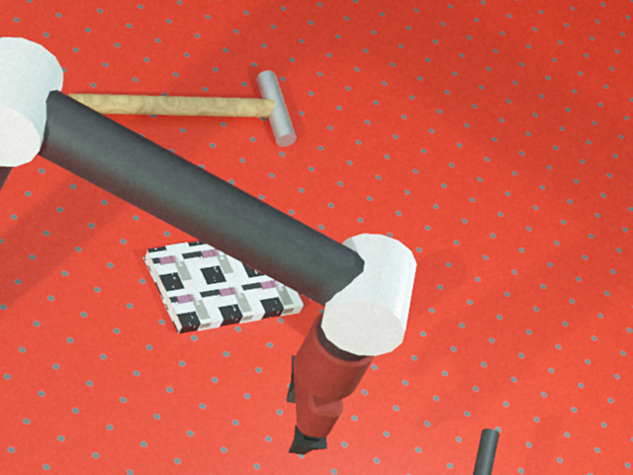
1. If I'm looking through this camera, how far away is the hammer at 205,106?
Estimated at 2.64 metres.
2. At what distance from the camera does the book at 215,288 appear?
Looks like 2.46 metres.
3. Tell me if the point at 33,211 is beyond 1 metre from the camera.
Yes
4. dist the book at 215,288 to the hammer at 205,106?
The distance is about 0.29 metres.
